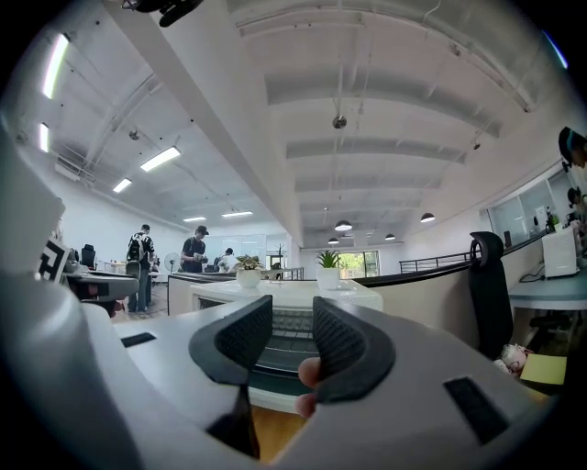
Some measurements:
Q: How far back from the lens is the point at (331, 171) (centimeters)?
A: 361.8
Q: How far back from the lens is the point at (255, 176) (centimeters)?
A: 160.7
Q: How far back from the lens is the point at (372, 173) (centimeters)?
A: 367.9
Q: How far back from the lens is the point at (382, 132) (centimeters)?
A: 237.9
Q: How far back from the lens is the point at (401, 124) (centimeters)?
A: 205.6
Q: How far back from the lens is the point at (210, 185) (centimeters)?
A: 405.7
